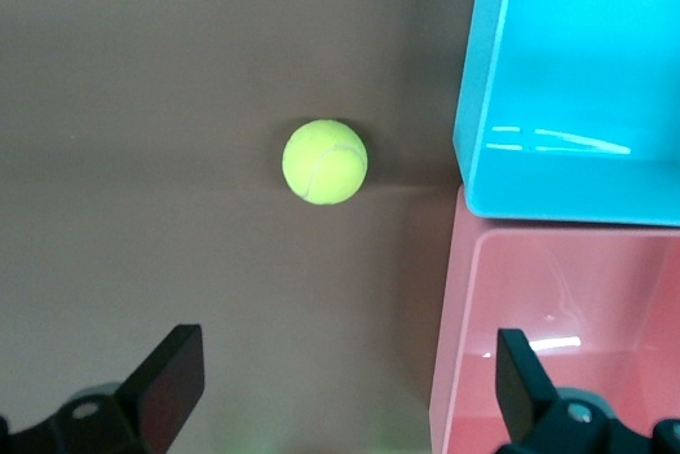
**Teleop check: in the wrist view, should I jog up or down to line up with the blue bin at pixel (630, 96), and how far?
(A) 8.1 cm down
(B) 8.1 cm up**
B

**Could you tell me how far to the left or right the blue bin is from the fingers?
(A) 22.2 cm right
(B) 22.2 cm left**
A

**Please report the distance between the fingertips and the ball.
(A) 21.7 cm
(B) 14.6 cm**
A

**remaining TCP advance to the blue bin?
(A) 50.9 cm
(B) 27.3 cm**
B

